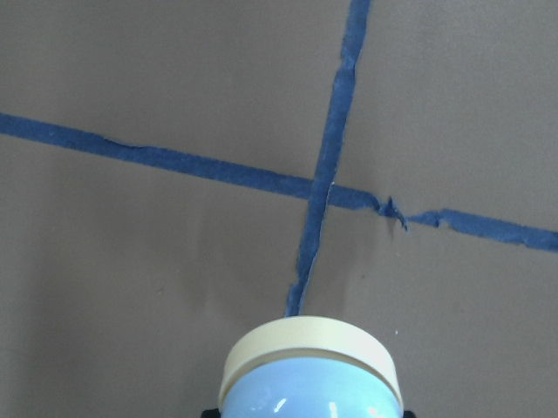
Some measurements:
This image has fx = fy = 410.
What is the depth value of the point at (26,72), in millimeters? Approximately 197 mm.
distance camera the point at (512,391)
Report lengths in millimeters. Approximately 205 mm.
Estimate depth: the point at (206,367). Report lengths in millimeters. Approximately 209 mm.
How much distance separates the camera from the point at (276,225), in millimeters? Approximately 200 mm.
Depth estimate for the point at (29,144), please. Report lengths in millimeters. Approximately 201 mm.
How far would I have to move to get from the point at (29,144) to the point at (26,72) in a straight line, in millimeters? Approximately 35 mm.
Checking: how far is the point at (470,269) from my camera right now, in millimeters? Approximately 200 mm.
